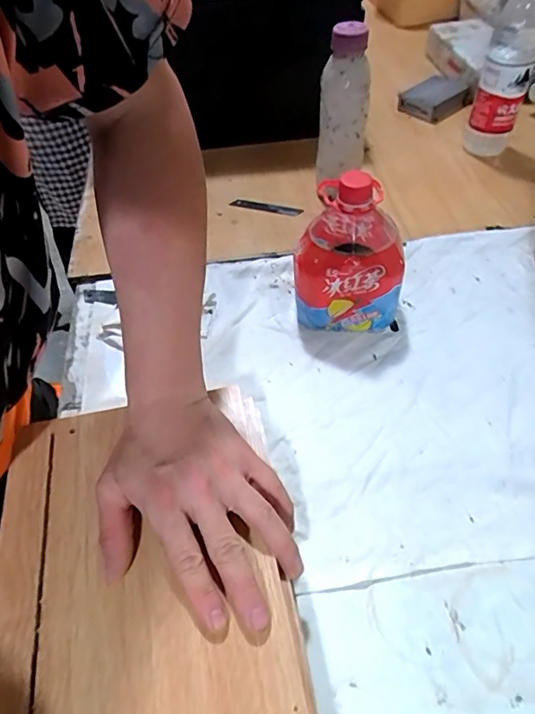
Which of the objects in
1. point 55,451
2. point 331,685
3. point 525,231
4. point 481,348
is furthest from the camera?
point 525,231

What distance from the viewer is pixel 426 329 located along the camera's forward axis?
1.712ft

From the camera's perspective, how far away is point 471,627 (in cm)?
34.7

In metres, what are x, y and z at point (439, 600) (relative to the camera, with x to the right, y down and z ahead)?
(0.126, 0.179, 0.360)

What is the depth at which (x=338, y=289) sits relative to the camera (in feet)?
1.56

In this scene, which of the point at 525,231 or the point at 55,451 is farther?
the point at 525,231

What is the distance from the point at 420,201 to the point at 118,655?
1.974 feet

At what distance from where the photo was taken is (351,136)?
0.59m

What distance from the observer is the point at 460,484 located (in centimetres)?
41.0

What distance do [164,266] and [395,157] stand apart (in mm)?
503

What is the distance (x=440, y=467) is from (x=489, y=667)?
0.15 m

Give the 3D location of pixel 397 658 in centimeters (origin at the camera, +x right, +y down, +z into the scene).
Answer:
(9.0, 20.9, 34.0)

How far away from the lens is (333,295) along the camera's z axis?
18.97 inches

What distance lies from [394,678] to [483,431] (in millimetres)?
214

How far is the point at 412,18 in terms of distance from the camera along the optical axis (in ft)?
3.21

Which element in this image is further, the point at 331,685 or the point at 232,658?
the point at 331,685

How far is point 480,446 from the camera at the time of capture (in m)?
0.43

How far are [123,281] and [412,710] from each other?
350 millimetres

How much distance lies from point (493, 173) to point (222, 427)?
22.51 inches

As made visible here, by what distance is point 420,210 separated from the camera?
638mm

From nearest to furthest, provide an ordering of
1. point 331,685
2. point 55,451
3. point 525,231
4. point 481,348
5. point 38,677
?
point 38,677 → point 331,685 → point 55,451 → point 481,348 → point 525,231

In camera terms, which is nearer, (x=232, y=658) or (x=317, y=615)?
(x=232, y=658)

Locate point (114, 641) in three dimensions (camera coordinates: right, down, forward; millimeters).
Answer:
(-93, 174, 300)
